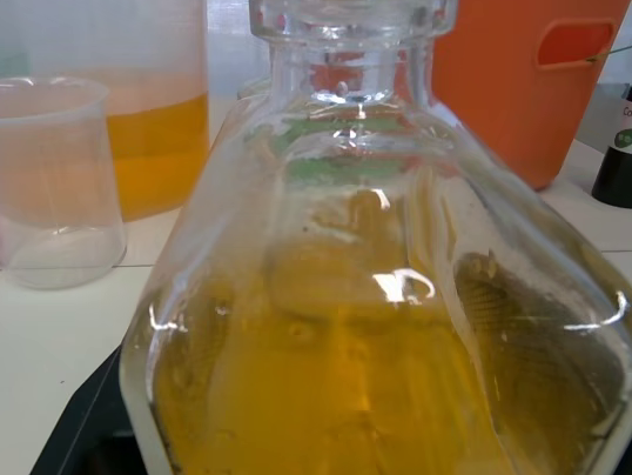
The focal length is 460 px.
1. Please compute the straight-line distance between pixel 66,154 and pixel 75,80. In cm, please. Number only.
5.5
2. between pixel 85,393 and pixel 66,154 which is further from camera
pixel 66,154
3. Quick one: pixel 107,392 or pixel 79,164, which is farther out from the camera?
pixel 79,164
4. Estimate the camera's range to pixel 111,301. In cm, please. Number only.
22.9
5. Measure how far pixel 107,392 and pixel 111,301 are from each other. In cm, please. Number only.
18.2
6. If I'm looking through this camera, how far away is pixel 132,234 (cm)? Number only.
28.3
